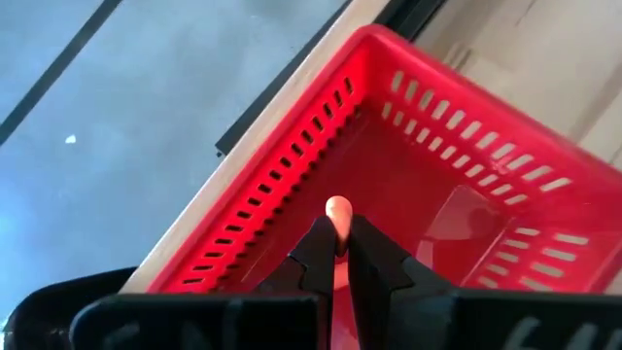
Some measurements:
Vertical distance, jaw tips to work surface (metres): 0.05
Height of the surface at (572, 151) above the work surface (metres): 0.06
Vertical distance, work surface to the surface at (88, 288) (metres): 0.00
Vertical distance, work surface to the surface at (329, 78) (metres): 0.05
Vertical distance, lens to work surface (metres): 0.17
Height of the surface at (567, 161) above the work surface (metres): 0.05
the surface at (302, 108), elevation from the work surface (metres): 0.05
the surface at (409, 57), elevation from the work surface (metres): 0.05
